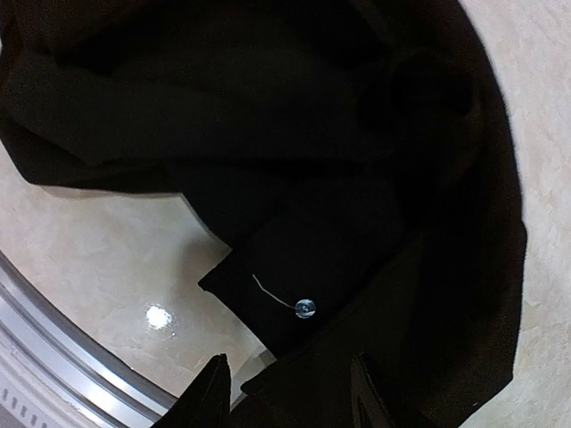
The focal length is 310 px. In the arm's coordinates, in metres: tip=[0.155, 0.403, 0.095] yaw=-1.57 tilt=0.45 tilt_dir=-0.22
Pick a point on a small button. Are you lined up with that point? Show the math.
Small button: pixel (306, 308)
Where the gripper would land: (276, 310)
Error right in the image ≈ 0.017 m
Error up in the image ≈ 0.000 m
Image right, in the arm's axes = (cos(yaw), sin(yaw)) = (cos(-1.57), sin(-1.57)) = (0.001, -1.000)
Image up, in the arm's axes = (-sin(yaw), cos(yaw)) = (1.000, 0.001)
Move = error right * image right + error up * image up = 0.017 * (0.001, -1.000) + 0.000 * (1.000, 0.001) = (0.000, -0.017) m
Goal = tip + move = (0.155, 0.403) + (0.000, -0.017) = (0.155, 0.386) m
Distance to move = sqrt(0.000^2 + (-0.017)^2) = 0.017 m
Lined up (within 0.02 m)? 0.017 < 0.02, so yes
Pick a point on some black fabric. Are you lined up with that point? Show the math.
Black fabric: pixel (312, 178)
Where the gripper would land: (276, 310)
Error right in the image ≈ 0.020 m
Error up in the image ≈ 0.070 m
Image right, in the arm's axes = (cos(yaw), sin(yaw)) = (cos(-1.57), sin(-1.57)) = (0.001, -1.000)
Image up, in the arm's axes = (-sin(yaw), cos(yaw)) = (1.000, 0.001)
Move = error right * image right + error up * image up = 0.020 * (0.001, -1.000) + 0.070 * (1.000, 0.001) = (0.070, -0.020) m
Goal = tip + move = (0.155, 0.403) + (0.070, -0.020) = (0.225, 0.383) m
Distance to move = sqrt(0.070^2 + (-0.020)^2) = 0.073 m
Lined up (within 0.02 m)? 0.073 >= 0.02, so no
